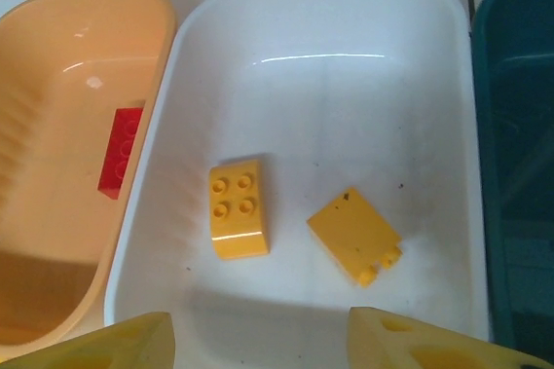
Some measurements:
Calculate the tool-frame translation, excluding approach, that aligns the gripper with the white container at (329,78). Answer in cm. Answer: right: 5.3; up: 2.1
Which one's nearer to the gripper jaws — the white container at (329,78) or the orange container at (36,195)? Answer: white container
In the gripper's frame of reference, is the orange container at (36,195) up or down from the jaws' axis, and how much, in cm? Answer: down: 6.5
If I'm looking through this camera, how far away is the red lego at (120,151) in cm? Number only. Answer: 25.9
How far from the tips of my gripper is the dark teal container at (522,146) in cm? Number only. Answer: 21.1
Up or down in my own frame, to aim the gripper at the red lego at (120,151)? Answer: down
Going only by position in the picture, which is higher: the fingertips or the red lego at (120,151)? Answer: the red lego at (120,151)
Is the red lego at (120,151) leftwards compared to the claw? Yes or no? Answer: yes
